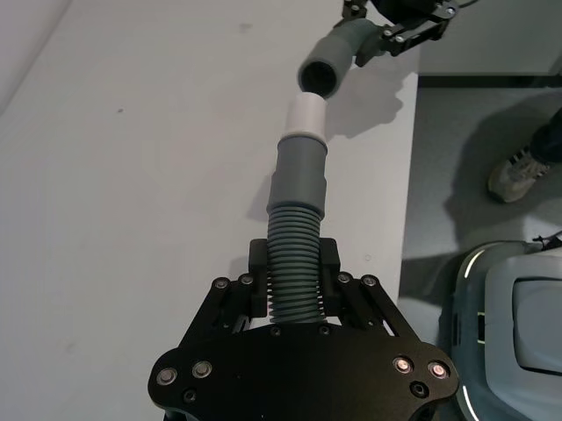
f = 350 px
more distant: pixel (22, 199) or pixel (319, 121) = pixel (22, 199)
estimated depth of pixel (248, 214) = 29.6 cm
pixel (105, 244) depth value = 29.6 cm
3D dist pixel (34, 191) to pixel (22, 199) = 1.3 cm
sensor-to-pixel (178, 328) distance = 26.1 cm
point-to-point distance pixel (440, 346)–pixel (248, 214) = 76.2 cm
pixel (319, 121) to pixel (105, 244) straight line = 21.9 cm
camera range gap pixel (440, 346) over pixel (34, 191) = 51.9 cm
